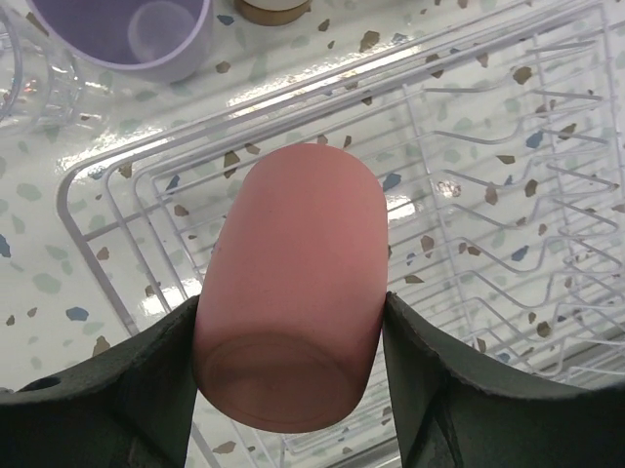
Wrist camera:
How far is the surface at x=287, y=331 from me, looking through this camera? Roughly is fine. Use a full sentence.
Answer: Relative to the camera, the surface at x=287, y=331 sits at a depth of 10 centimeters.
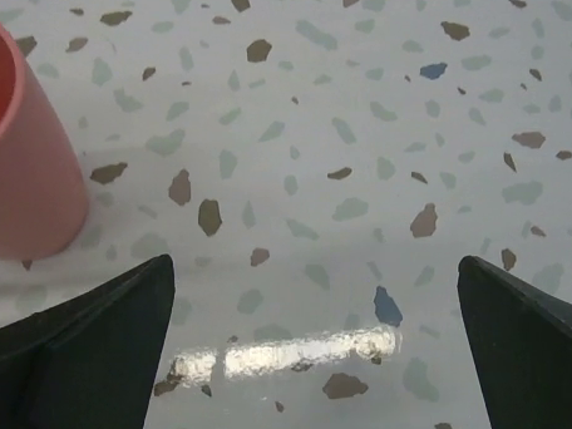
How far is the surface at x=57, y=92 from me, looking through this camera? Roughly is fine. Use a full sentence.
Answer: Relative to the camera, the surface at x=57, y=92 sits at a depth of 29 centimeters.
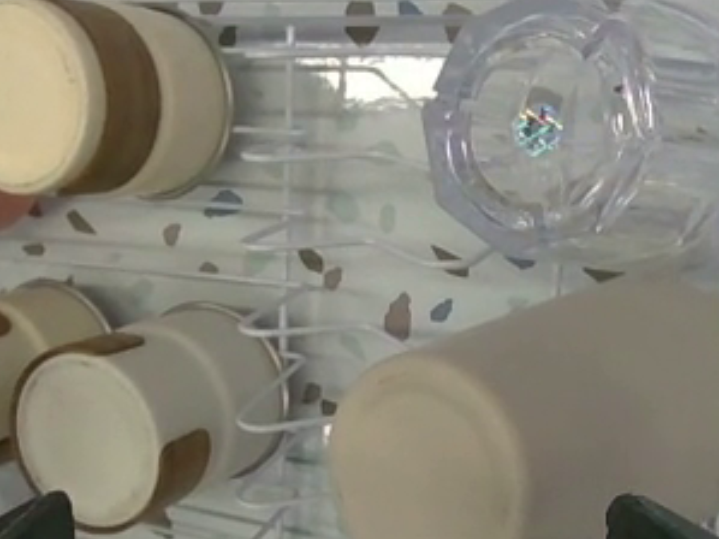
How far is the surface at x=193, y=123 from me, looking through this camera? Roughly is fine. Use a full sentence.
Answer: Relative to the camera, the surface at x=193, y=123 sits at a depth of 36 centimeters.
